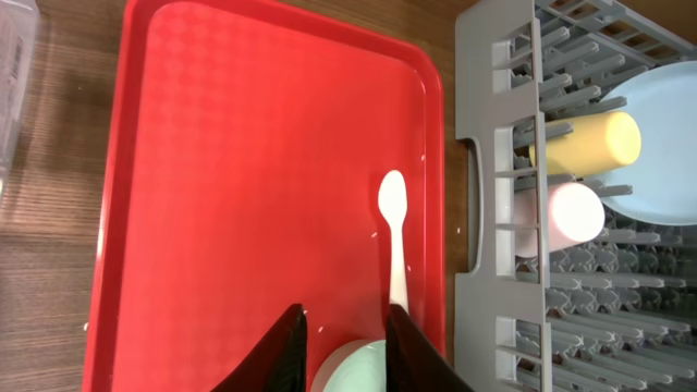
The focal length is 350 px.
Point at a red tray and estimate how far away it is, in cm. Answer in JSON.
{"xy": [279, 103], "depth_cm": 32.0}
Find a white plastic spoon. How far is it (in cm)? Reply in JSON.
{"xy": [393, 186], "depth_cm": 34.9}
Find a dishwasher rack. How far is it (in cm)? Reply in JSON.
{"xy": [577, 316], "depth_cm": 42.6}
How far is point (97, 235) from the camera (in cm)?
25.2
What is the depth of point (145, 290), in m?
0.261
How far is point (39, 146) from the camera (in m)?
0.244
